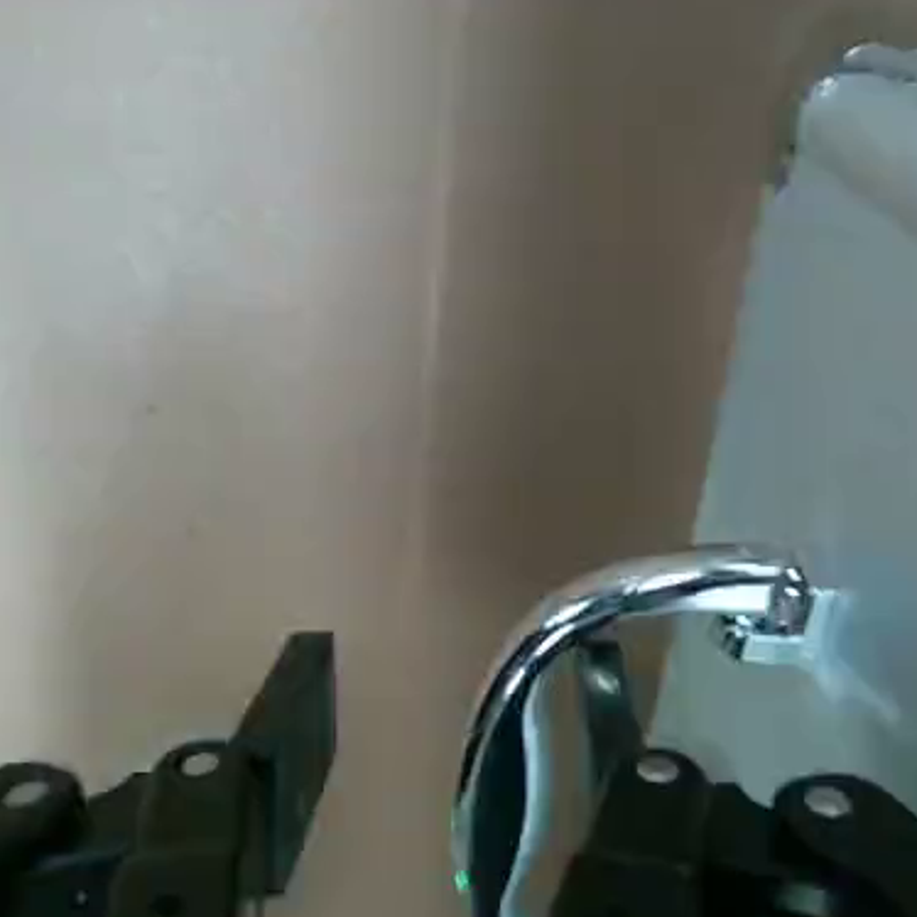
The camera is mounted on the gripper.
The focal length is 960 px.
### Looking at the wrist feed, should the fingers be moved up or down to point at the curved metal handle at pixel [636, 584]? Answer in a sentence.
To be aimed dead at the curved metal handle at pixel [636, 584], I should move in my camera view up.

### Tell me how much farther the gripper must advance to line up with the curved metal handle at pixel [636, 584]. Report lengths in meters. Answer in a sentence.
In the pointing direction, the distance still to close between the jaws and the curved metal handle at pixel [636, 584] is 0.010 meters.

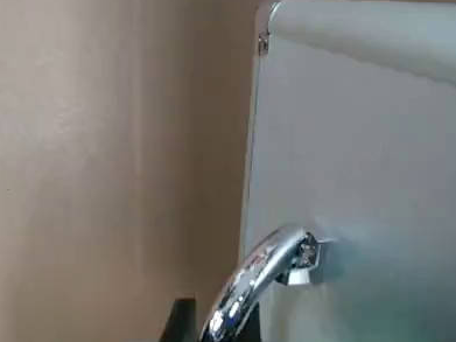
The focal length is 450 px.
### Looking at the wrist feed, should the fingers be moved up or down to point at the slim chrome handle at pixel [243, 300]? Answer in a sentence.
To be aimed dead at the slim chrome handle at pixel [243, 300], I should move in my camera view up.

